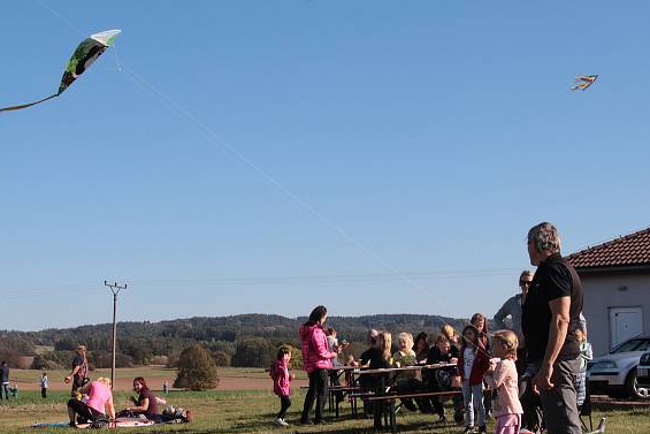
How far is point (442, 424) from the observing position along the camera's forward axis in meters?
13.7

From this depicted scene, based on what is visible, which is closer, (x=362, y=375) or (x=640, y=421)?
(x=640, y=421)

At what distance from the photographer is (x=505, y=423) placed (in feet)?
27.3

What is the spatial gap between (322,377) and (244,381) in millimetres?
51941

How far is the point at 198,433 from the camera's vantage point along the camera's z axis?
14.9m

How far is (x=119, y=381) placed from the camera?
73648 mm

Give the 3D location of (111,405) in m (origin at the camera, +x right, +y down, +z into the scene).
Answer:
(-3.67, 3.24, 17.31)

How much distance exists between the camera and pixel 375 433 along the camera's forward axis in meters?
12.9

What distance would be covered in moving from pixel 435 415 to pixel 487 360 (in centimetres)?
391

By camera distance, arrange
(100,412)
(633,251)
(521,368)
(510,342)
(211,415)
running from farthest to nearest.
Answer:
(633,251)
(211,415)
(100,412)
(521,368)
(510,342)

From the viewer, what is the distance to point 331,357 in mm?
14976

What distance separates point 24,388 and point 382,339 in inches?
2195

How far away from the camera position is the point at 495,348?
874 cm

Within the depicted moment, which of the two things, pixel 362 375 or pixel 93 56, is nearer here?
pixel 93 56

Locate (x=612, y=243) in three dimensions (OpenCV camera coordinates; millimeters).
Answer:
(8236, 764, 29429)

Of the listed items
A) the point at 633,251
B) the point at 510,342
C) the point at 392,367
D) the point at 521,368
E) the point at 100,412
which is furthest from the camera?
the point at 633,251

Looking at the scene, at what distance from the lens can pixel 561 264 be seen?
690cm

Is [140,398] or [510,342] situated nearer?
[510,342]

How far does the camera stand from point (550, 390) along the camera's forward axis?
22.4 feet

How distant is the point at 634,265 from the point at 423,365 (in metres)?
15.4

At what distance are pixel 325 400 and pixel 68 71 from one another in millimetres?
7098

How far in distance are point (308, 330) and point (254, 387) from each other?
45.0 metres

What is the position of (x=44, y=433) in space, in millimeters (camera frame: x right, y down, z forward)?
(-4432, 3414, 15894)
